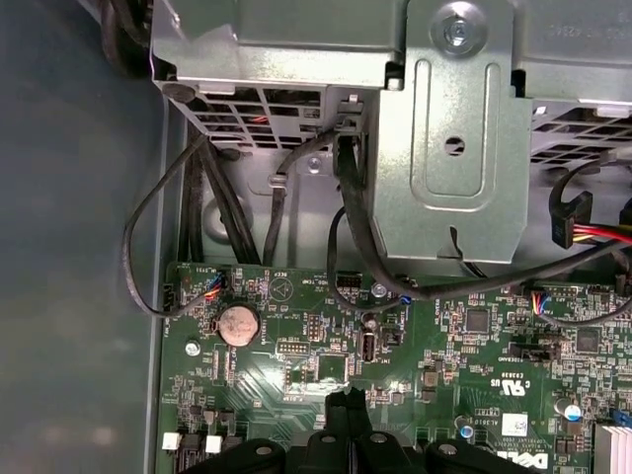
Of the grey metal drive cage and the coin battery, the camera is farther from the coin battery.
The coin battery measures 0.8 in across.
The estimated distance from the grey metal drive cage seen at (454, 148) to the coin battery seen at (238, 324) is 5.1 in.
